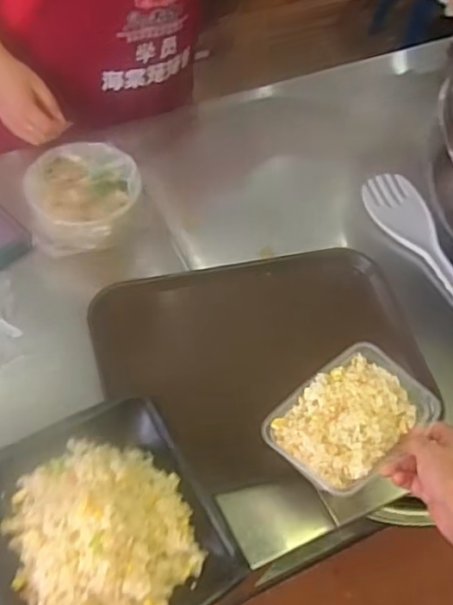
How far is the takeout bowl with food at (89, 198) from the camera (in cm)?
86.3
